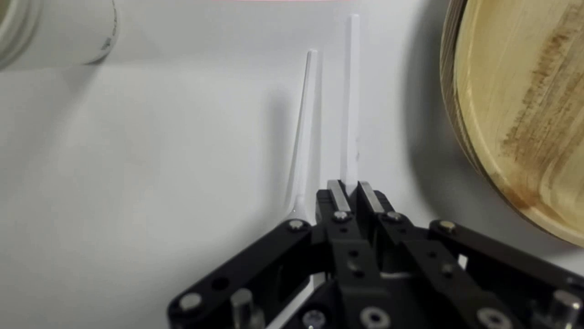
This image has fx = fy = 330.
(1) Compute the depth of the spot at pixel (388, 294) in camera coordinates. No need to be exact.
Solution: Estimated at 82 mm.
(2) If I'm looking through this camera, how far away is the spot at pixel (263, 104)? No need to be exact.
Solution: Roughly 222 mm.
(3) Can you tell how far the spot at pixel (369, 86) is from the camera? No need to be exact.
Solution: The depth is 228 mm.
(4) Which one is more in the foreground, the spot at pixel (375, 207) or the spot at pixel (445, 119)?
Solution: the spot at pixel (375, 207)
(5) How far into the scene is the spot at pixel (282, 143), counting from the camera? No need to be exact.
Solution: 230 mm or so.
